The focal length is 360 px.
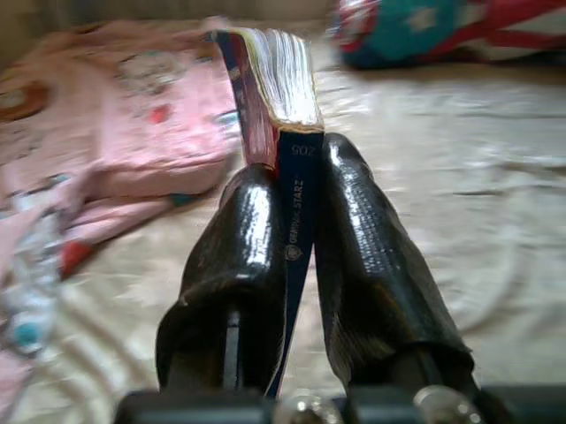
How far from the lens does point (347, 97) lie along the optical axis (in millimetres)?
892

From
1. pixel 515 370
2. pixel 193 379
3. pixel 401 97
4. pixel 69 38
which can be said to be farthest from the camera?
pixel 69 38

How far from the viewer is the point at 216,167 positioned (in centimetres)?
63.6

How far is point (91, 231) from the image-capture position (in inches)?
21.10

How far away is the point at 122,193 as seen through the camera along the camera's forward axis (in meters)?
0.590

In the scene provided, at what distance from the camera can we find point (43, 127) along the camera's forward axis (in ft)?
2.539

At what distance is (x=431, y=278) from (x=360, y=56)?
3.347ft

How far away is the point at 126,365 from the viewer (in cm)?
42.5

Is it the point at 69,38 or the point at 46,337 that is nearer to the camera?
the point at 46,337

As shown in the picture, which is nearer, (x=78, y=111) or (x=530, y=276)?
(x=530, y=276)

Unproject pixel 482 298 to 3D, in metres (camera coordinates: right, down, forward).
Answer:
(0.289, 0.128, 0.496)

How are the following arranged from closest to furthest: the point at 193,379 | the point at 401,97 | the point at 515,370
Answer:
the point at 193,379
the point at 515,370
the point at 401,97

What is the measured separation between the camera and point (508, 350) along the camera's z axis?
445 mm

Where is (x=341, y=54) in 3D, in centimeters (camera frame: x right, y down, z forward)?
(17.7, -44.3, 100.4)

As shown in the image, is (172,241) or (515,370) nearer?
(515,370)

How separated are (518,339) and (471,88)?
69.7 cm

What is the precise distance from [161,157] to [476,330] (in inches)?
23.68

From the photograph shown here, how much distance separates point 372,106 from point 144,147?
54.2cm

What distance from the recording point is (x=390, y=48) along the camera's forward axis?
0.946 m

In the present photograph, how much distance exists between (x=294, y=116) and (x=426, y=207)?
60.6 centimetres

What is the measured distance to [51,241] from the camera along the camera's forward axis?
0.495 m

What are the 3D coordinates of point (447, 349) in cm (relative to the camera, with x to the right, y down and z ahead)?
(3.2, 2.7, 6.6)

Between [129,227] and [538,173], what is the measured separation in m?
0.777
